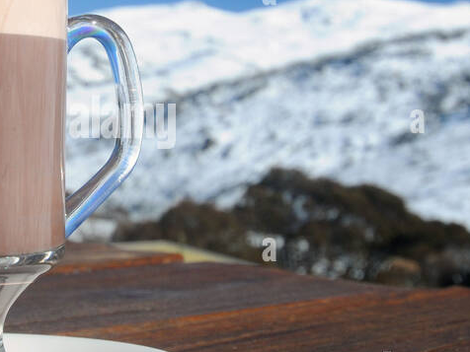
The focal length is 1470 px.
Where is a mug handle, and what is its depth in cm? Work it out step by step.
Position in the image: (126, 118)
Edge pixels: (70, 234), (117, 24)
Size in pixels = √((117 − 70)² + (234 − 24)²) = 215 px
Actual size ≈ 6.6 cm
Distance = focal length × actual size / size in pixels = 1470 × 6.6 / 215 = 45.1 cm
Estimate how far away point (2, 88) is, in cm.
41.5
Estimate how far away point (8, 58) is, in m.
0.417
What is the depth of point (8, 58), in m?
0.417
